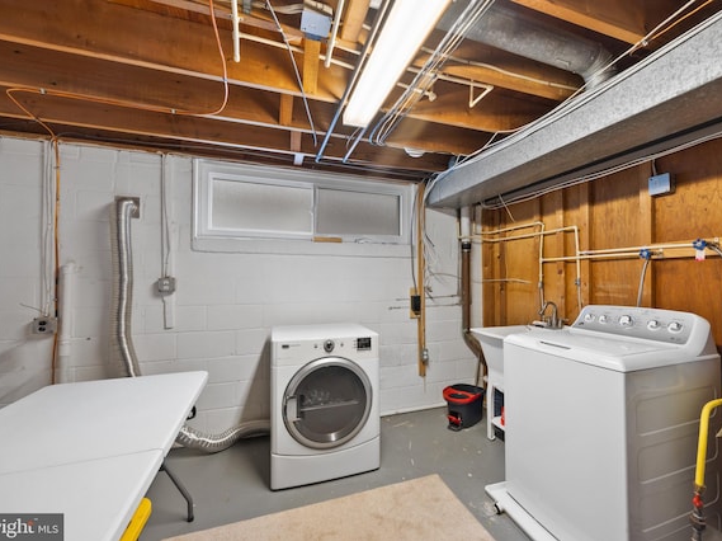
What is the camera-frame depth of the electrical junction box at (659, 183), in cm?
186.9
